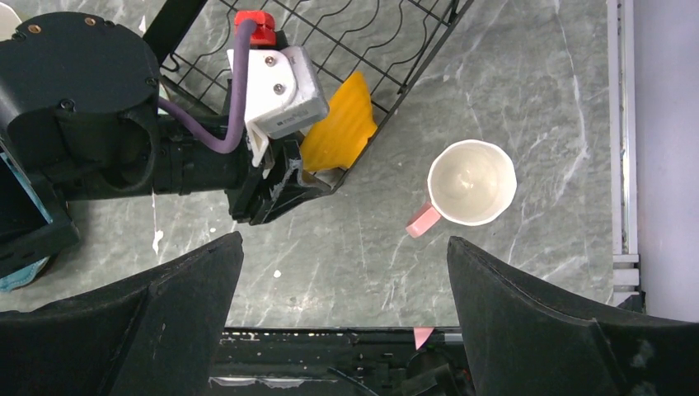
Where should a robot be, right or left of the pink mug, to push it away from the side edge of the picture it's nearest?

right

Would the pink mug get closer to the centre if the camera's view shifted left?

no

